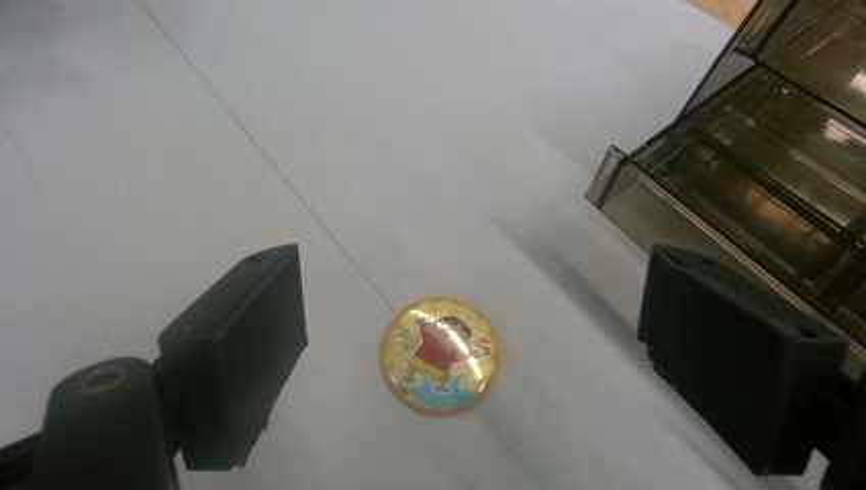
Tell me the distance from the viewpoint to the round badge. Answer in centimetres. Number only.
16.5

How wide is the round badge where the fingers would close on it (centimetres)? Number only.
4.3

